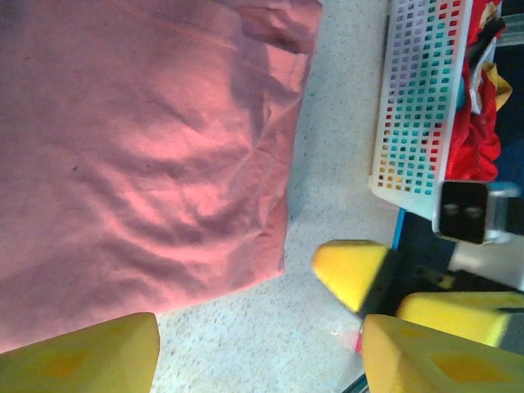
Q: distance from fingertips to the white perforated basket at (x=415, y=96)?
A: The white perforated basket at (x=415, y=96) is located 43.0 centimeters from the end effector's fingertips.
